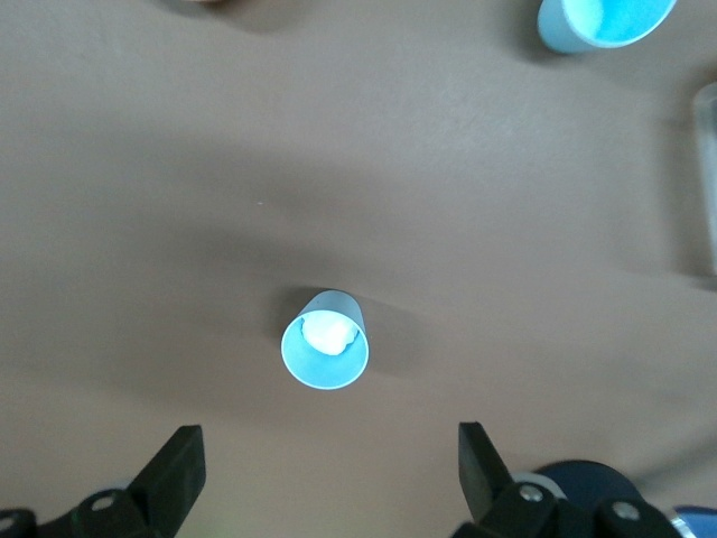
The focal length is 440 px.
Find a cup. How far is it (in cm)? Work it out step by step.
Pixel: (571, 25)
Edge pixels: (538, 26), (655, 26)
Size in the image = 655 − 538 = 117 px
Real size ≈ 8.8 cm
Distance from the camera = focal length × real size / size in the image = 440 × 8.8 / 117 = 33.1 cm
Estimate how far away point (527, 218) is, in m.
0.410
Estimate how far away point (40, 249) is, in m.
0.448
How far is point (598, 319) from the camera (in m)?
0.436
